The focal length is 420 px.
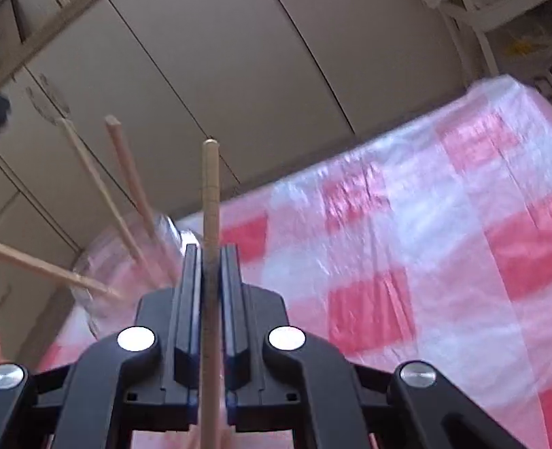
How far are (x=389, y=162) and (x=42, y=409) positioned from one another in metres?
0.32

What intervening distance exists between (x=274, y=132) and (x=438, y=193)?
879mm

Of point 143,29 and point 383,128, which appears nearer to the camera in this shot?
point 143,29

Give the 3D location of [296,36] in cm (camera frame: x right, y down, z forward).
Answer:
(6.0, -44.6, 93.6)

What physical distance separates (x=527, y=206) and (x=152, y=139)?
1095mm

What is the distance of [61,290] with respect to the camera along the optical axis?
1.39m

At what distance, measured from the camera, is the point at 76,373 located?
0.07 meters

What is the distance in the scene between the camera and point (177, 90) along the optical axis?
3.461ft

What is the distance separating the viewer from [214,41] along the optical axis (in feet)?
3.15

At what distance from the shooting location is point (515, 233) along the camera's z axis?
0.23 meters

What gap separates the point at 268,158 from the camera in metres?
1.18

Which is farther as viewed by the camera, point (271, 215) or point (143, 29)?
point (143, 29)

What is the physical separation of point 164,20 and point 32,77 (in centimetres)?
47.7

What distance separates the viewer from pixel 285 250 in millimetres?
337

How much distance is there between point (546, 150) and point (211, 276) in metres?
0.25

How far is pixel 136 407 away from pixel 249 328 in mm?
32

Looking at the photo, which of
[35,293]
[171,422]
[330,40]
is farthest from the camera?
[35,293]

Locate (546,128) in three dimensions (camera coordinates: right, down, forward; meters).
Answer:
(0.203, -0.060, 0.257)

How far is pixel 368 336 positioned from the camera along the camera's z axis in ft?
0.78

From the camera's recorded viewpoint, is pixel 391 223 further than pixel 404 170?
No

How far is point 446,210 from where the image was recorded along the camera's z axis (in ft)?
0.89

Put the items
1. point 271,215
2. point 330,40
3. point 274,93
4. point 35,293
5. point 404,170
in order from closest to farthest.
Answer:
point 404,170 < point 271,215 < point 330,40 < point 274,93 < point 35,293

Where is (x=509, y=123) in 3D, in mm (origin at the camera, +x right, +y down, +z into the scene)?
(185, -69, 284)
